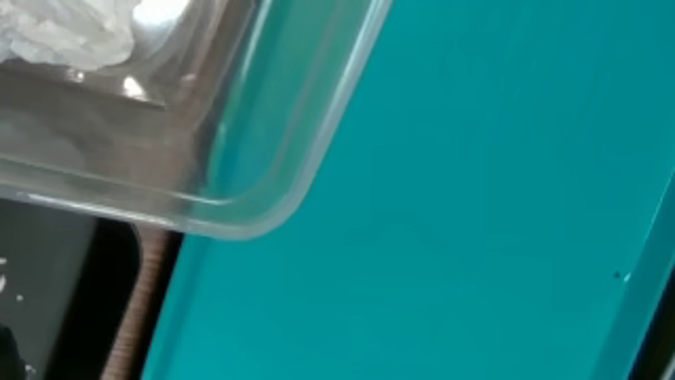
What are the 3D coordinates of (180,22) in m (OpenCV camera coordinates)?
(-0.061, -0.066, 0.263)

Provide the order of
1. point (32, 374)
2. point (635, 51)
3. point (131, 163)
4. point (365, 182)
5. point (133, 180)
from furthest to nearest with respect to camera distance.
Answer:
point (635, 51) > point (365, 182) > point (32, 374) > point (131, 163) > point (133, 180)

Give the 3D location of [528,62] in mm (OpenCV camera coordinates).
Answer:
(97, -65, 342)

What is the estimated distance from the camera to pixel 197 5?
10.37 inches

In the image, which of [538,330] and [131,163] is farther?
[538,330]

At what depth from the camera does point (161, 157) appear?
27.1 cm

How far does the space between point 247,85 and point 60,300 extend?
114 mm

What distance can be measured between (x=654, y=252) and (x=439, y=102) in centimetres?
19.4

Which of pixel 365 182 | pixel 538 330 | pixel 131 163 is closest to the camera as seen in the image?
pixel 131 163

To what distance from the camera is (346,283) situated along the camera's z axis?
1.115 ft

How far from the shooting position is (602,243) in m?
0.409

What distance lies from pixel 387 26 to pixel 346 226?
0.096 metres

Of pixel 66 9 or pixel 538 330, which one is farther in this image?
pixel 538 330

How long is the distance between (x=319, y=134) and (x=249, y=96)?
0.093m

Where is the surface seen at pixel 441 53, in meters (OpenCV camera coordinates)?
(0.049, -0.065, 0.319)

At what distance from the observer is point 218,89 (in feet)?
0.899

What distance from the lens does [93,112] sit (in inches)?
10.04

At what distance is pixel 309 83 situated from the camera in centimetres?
19.0

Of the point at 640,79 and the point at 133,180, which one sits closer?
the point at 133,180

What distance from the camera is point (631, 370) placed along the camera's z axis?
17.22 inches

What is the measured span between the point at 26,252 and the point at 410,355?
7.85 inches

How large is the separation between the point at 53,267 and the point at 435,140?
178mm

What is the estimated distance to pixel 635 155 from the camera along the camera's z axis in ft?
1.303
